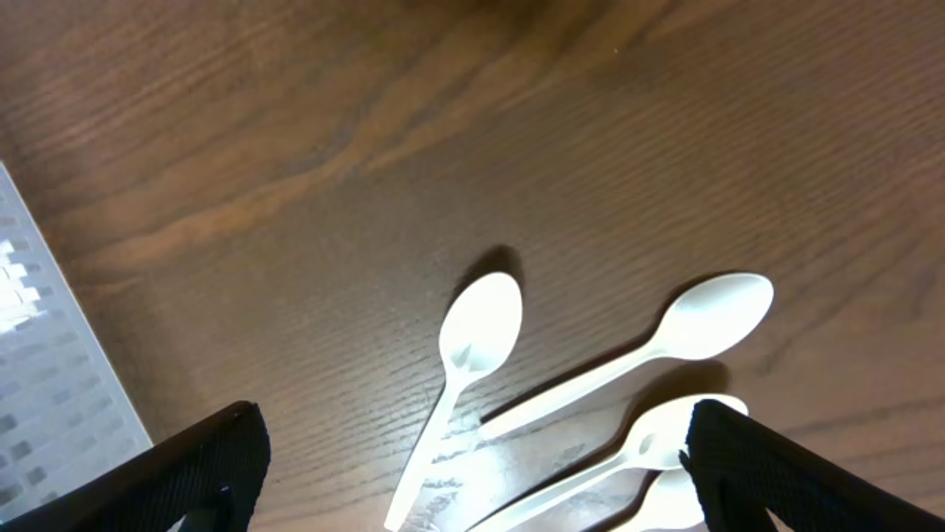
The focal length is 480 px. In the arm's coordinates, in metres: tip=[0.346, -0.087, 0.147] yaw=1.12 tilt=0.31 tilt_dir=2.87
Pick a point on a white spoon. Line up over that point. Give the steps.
White spoon: pixel (483, 316)
Going straight down, the gripper lands at: (486, 298)
Error right in the picture ≈ -0.002 m
Error up in the picture ≈ -0.010 m
Picture right, in the arm's axes = (cos(yaw), sin(yaw)) = (cos(1.12), sin(1.12)) = (0.436, 0.900)
Picture up, in the arm's axes = (-sin(yaw), cos(yaw)) = (-0.900, 0.436)
Move = error right * picture right + error up * picture up = -0.002 * (0.436, 0.900) + (-0.010) * (-0.900, 0.436) = (0.008, -0.006) m
New position = tip + move = (0.346, -0.087) + (0.008, -0.006) = (0.354, -0.093) m
Length of the move = sqrt(0.008^2 + (-0.006)^2) = 0.010 m
Lined up already (within 0.02 m)? 0.010 < 0.02, so yes
